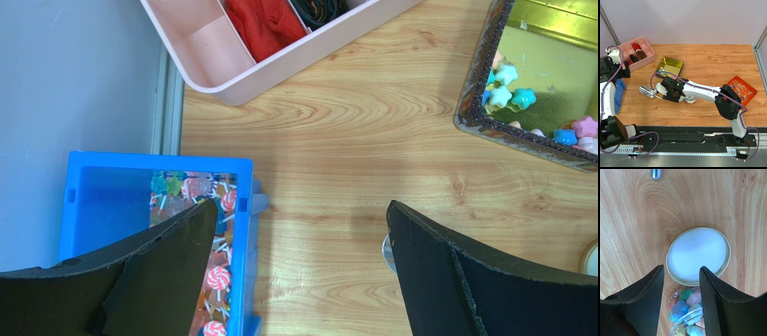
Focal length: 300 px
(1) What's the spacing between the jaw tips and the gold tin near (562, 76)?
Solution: Distance is 37.8cm.
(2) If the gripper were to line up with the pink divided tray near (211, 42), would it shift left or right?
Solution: Going by the photo, left.
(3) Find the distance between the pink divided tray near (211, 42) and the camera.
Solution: Its depth is about 36.5cm.
